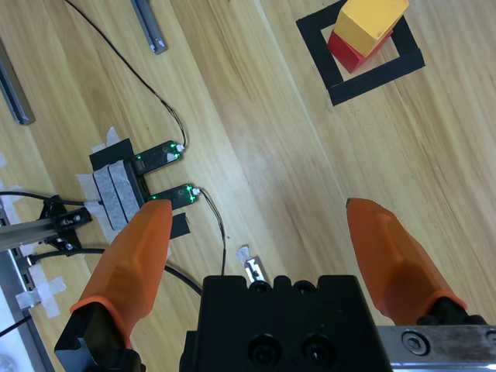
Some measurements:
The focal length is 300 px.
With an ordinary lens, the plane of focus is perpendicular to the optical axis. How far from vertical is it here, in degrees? Approx. 83 degrees.
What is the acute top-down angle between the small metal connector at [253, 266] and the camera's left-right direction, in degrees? Approx. 60 degrees.
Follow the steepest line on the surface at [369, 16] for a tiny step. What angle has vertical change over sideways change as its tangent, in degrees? Approx. 0 degrees.
